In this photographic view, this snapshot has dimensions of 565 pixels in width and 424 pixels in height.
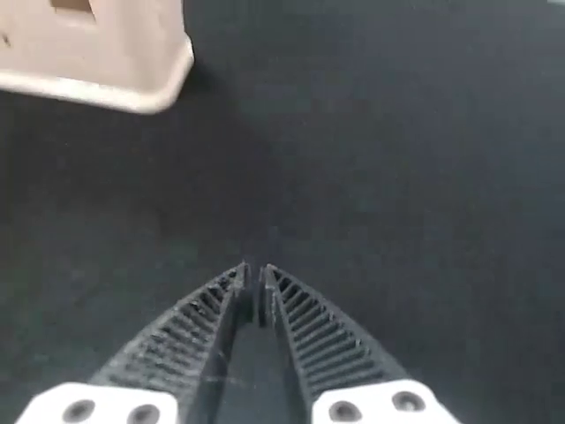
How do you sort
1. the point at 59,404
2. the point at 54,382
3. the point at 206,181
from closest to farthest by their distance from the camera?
1. the point at 59,404
2. the point at 54,382
3. the point at 206,181

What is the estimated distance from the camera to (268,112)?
9.51 inches

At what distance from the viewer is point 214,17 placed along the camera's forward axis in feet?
0.92

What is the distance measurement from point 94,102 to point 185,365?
0.656ft

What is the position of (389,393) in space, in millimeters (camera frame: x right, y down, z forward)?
(21, 36, 77)

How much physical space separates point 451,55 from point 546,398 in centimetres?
21.1

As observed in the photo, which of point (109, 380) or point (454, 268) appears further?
point (454, 268)

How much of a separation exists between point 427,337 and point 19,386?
175 millimetres

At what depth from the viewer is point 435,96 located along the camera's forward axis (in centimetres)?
25.4

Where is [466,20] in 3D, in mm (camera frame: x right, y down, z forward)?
(137, -134, 292)

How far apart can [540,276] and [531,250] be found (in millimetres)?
14

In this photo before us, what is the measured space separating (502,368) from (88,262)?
19.4 cm

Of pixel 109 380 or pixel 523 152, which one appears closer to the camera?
pixel 109 380

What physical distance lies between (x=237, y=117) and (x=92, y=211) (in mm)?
96

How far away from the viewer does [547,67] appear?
271mm

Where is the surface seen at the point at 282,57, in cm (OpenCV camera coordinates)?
(0.3, -9.8, 26.4)

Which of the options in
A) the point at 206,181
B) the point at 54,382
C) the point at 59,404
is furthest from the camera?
the point at 206,181

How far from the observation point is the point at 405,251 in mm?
201

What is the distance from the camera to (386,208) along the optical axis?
21.3 centimetres

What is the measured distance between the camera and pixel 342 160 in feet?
0.74

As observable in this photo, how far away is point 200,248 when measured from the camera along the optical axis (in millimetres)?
197

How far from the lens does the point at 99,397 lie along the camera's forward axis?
0.07 meters

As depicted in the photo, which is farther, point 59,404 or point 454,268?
point 454,268
